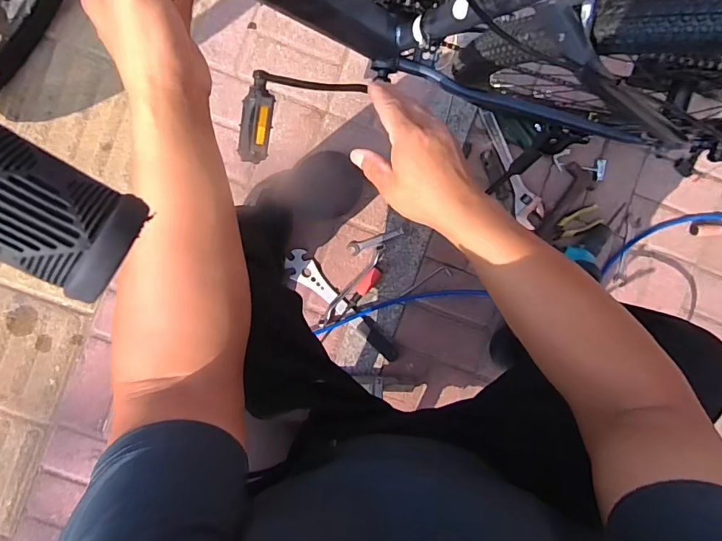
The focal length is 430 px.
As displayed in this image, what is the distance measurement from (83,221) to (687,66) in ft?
2.470

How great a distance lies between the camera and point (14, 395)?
2.755 feet

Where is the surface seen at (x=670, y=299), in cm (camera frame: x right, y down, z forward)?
(68.6, 6.4, 99.6)

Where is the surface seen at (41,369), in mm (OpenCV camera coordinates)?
(-652, 201, 843)

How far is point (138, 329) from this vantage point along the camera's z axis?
12.38 inches

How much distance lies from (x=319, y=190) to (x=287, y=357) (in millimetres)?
492

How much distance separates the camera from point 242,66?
2.843 feet

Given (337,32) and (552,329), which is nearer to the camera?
(552,329)

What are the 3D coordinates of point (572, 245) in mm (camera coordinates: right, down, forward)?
(446, -53, 936)

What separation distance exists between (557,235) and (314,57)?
0.639 meters

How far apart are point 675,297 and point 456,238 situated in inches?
33.74

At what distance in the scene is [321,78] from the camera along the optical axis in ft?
2.918

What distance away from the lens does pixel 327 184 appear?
2.876 ft

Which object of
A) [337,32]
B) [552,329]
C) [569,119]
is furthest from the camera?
[569,119]

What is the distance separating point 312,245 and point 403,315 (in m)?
0.247

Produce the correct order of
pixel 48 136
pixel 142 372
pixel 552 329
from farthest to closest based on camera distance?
pixel 48 136 > pixel 552 329 > pixel 142 372

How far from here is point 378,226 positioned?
0.913 meters

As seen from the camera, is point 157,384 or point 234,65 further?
point 234,65

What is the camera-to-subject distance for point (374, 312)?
917mm

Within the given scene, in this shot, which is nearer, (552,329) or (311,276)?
(552,329)

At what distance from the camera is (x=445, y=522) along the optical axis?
323 millimetres

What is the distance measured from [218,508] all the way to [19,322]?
0.813 metres

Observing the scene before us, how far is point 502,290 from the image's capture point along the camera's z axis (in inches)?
16.00
